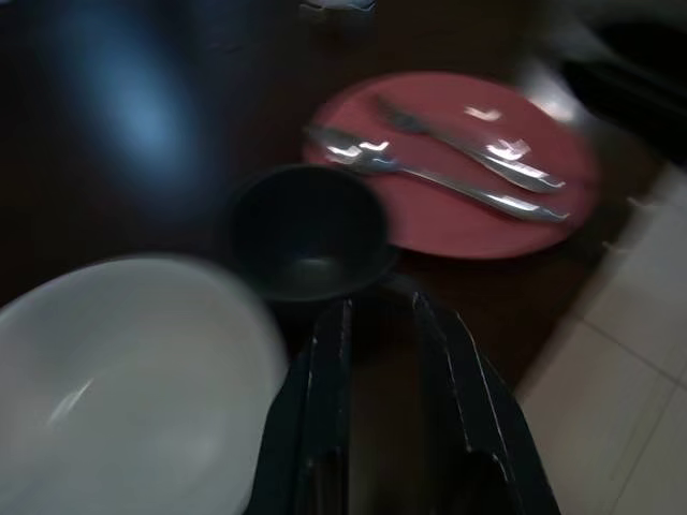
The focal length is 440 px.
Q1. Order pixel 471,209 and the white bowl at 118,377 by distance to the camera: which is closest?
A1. The closer one is the white bowl at 118,377.

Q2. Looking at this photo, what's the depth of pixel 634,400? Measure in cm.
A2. I'd say 92.3 cm.

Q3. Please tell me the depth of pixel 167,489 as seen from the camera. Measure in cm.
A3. The depth is 19.3 cm.

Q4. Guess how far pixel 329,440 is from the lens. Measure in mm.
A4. It's about 65 mm away.

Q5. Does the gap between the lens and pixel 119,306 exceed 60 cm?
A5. Nope

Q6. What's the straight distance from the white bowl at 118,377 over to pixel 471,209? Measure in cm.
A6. I'd say 24.2 cm.

